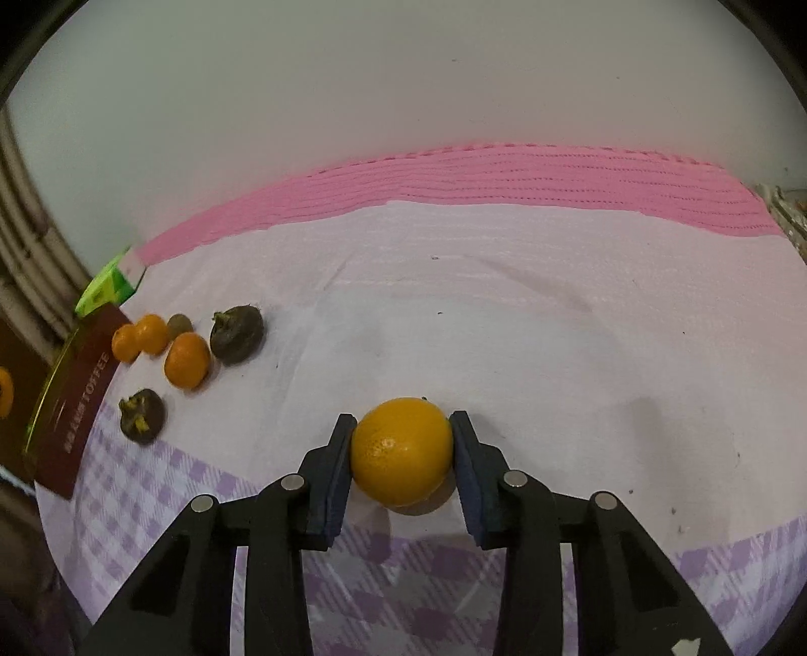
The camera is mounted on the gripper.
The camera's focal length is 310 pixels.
### Suppose the fingers open to 1.4 centimeters. Is the orange @ (402, 445) too wide to slip between them? Return a boolean.
True

### Toward the orange @ (402, 445): must the soft household cloth @ (620, 349) shift left or right in the frame?
Left.

